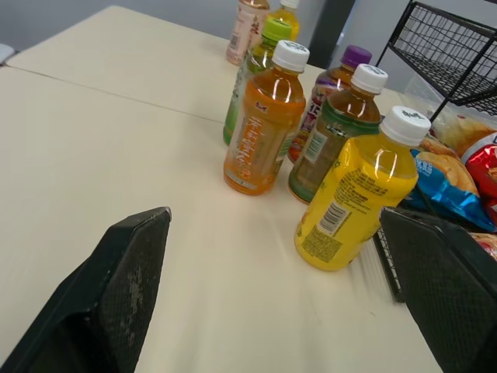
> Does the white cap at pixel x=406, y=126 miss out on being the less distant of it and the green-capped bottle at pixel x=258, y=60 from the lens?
No.
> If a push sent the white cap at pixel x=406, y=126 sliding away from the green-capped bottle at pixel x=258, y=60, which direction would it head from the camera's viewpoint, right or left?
Right.
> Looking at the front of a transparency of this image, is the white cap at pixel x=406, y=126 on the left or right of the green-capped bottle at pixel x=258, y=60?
Right.
